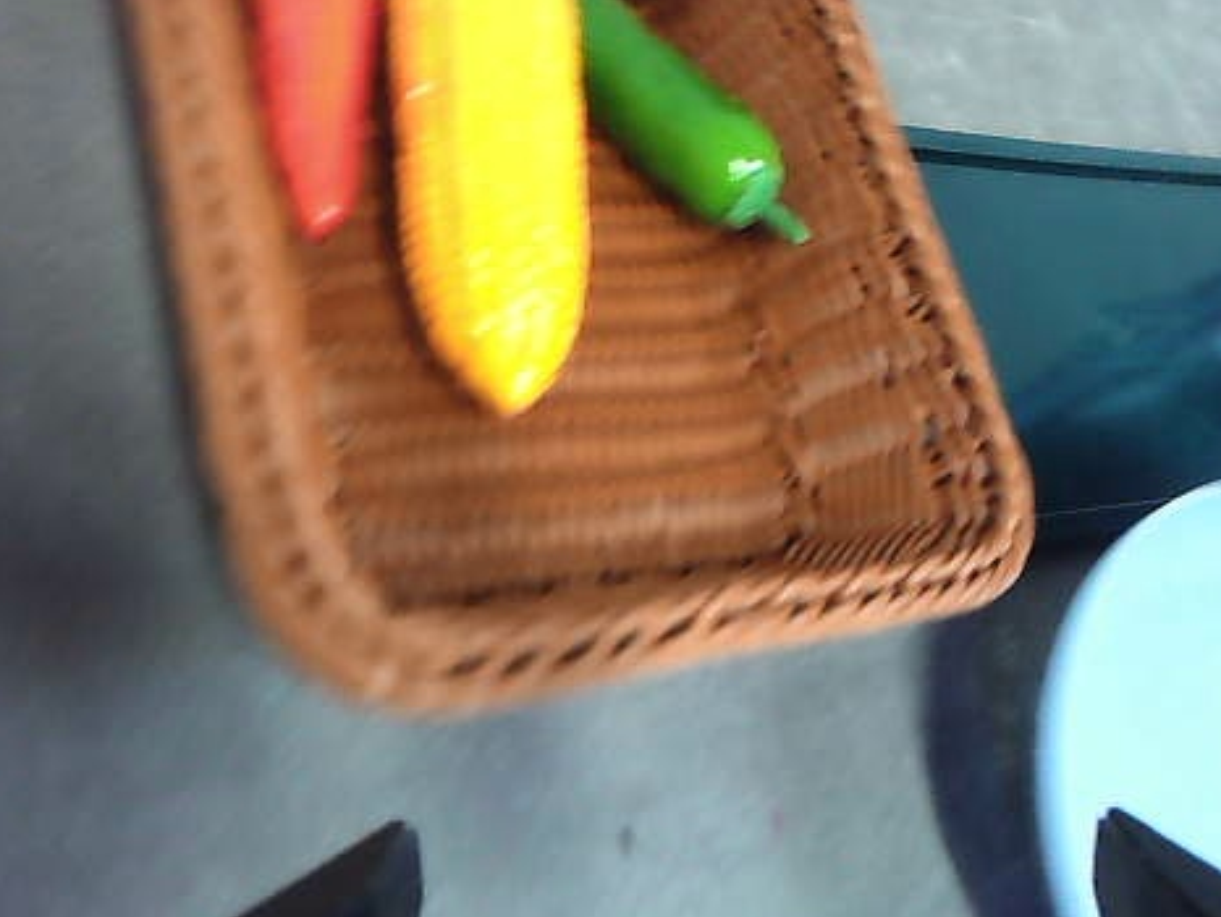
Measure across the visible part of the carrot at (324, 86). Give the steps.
Physical span ≈ 2.6 cm
Opposite edges: (260, 86), (370, 86)
Span in pixels = 370 − 260 = 110 px
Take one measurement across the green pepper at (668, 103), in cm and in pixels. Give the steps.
Physical span ≈ 3.1 cm
Opposite edges: (627, 151), (698, 70)
Span in pixels = √((698 − 627)² + (151 − 70)²) = 108 px
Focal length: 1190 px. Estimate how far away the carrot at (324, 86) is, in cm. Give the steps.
Depth = focal length × physical span ÷ span in pixels = 1190 × 2.6 ÷ 110 = 28.1 cm
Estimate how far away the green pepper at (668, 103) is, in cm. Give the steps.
Depth = focal length × physical span ÷ span in pixels = 1190 × 3.1 ÷ 108 = 34.2 cm
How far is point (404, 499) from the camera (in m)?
0.296
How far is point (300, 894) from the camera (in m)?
0.103
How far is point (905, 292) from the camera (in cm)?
33.6
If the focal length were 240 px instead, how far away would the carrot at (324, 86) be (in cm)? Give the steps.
Depth = focal length × physical span ÷ span in pixels = 240 × 2.6 ÷ 110 = 5.7 cm
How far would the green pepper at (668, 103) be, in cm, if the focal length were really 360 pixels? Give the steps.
Depth = focal length × physical span ÷ span in pixels = 360 × 3.1 ÷ 108 = 10.3 cm
